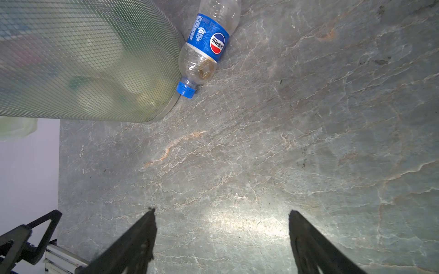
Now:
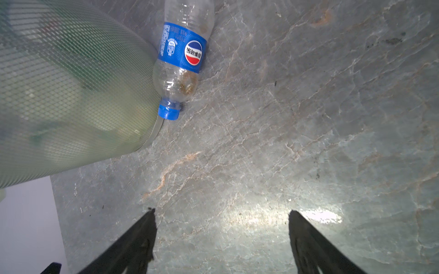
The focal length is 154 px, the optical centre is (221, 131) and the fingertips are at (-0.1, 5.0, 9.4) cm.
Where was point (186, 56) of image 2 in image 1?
[211, 44]
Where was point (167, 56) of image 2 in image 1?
[195, 41]
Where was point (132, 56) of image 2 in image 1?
[165, 36]
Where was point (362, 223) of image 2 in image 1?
[334, 210]
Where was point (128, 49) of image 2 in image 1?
[163, 30]
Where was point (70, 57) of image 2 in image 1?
[122, 23]
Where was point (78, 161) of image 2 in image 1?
[100, 115]
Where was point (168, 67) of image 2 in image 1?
[194, 50]
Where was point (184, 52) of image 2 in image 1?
[209, 41]
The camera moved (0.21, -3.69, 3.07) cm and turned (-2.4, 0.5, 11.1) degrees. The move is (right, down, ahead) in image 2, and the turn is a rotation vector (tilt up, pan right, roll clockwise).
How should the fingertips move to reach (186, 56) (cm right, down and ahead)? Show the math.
Same point in image 1: (211, 44)
Lens distortion: small, but non-square pixels can throw off triangulation
Estimated depth ≈ 19.1 cm
Right of the camera ≈ -4.3 cm
Down from the camera ≈ -8.7 cm
Offset = (right, down, depth) - fingertips = (-4.3, -8.7, 19.1) - (-0.1, 5.0, 9.4) = (-4.2, -13.7, 9.7) cm
Between the fingers? no
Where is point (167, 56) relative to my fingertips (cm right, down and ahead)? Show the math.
Same point in image 1: (195, 41)
Lens distortion: small, but non-square pixels can throw off triangulation
Estimated depth ≈ 18.9 cm
Right of the camera ≈ -6.7 cm
Down from the camera ≈ -8.6 cm
Offset = (right, down, depth) - fingertips = (-6.7, -8.6, 18.9) - (-0.1, 5.0, 9.4) = (-6.6, -13.6, 9.5) cm
Between the fingers? no
